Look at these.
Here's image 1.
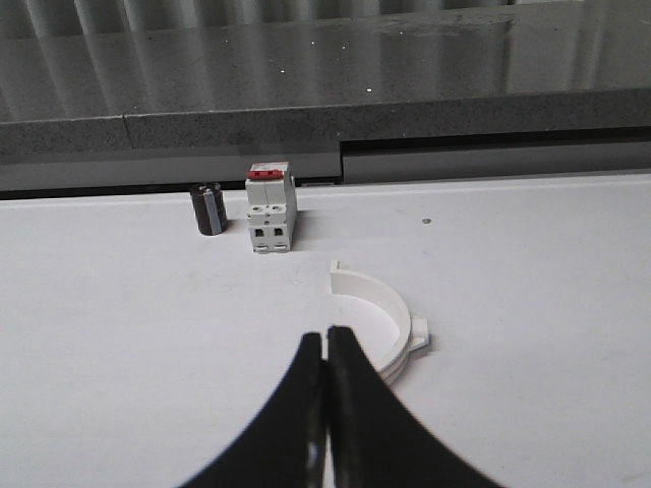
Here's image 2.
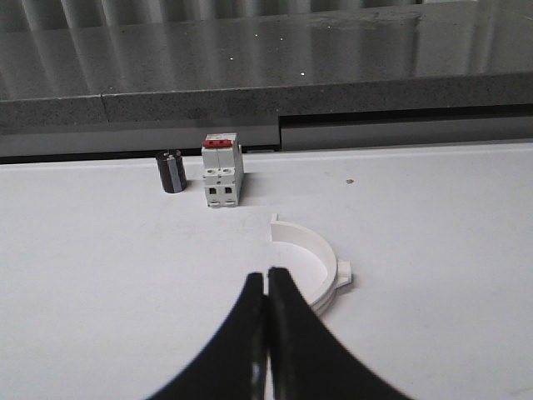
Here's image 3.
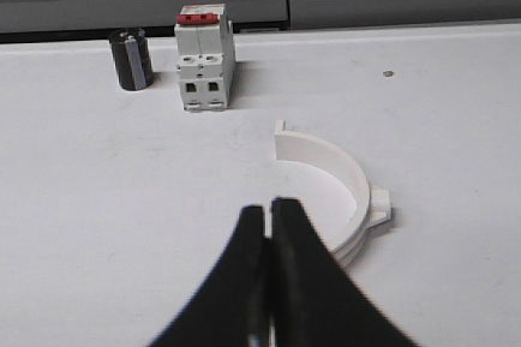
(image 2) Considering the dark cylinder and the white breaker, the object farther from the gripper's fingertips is the dark cylinder.
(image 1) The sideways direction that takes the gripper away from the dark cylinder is right.
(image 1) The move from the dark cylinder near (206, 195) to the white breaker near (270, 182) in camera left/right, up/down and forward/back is 6 cm right, 1 cm up and 4 cm back.
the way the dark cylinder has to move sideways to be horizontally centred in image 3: right.
